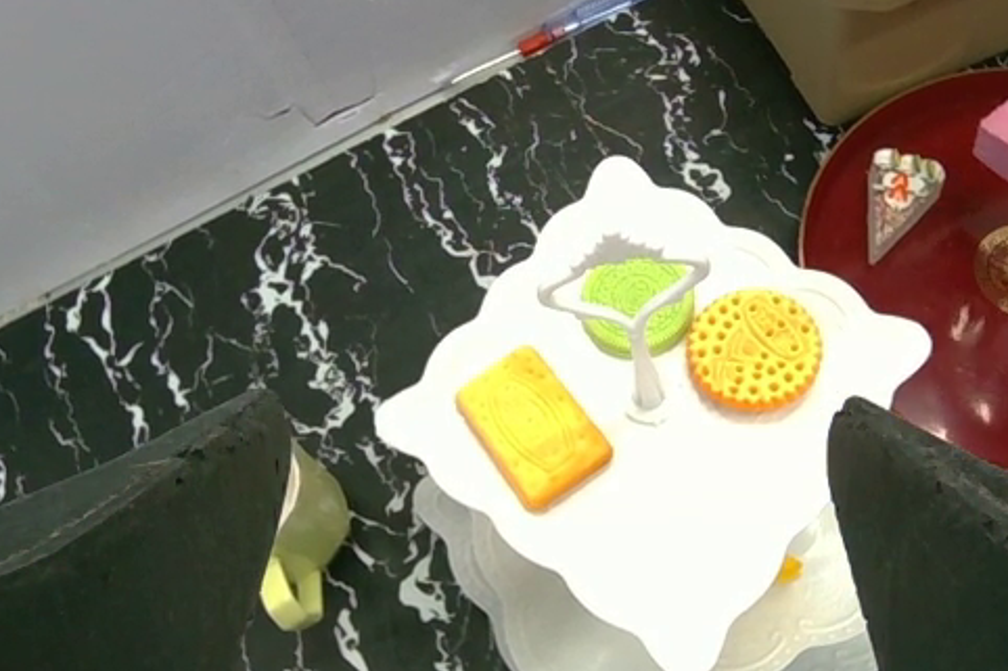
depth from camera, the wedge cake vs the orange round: farther
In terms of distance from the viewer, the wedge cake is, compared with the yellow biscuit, farther.
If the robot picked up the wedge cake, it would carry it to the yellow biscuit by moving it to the left in the frame.
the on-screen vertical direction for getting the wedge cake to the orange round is down
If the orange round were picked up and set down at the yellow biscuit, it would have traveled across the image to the left.
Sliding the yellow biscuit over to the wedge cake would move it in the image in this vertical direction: up.
